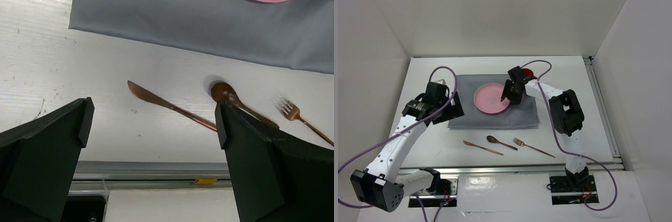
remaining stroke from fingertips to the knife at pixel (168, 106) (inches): 4
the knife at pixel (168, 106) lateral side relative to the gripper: right
